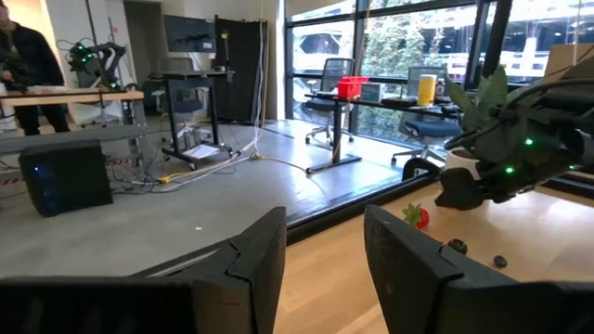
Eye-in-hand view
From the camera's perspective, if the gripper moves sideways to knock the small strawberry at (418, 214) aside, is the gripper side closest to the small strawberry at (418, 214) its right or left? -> right
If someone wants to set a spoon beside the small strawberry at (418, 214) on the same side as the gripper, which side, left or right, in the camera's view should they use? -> left
